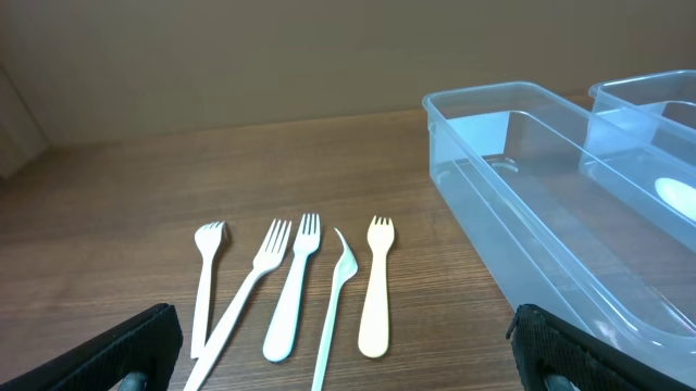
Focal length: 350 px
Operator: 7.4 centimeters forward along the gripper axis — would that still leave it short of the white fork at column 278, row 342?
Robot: Yes
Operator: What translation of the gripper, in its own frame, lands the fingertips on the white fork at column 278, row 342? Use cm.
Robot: 5.2 left, 14.4 down and 12.0 forward
